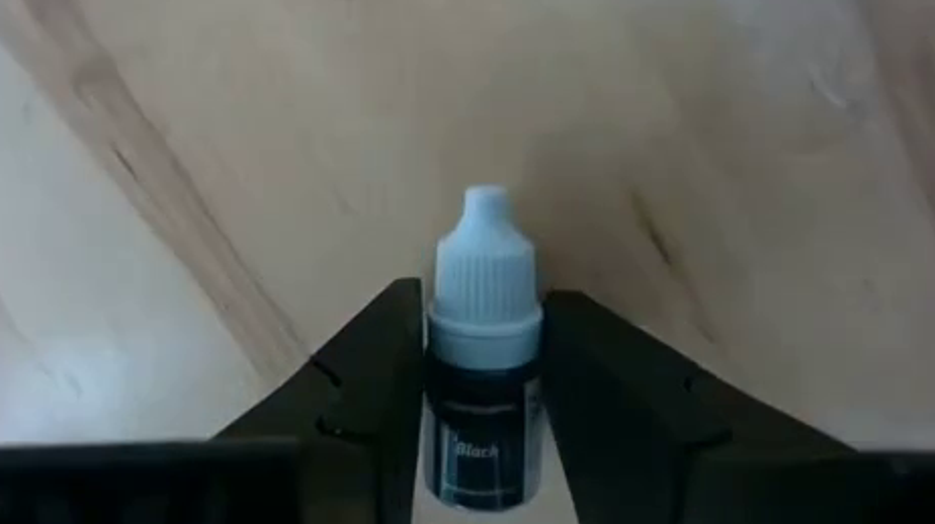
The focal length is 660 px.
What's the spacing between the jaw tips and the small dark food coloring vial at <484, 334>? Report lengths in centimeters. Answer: About 1.9 cm.
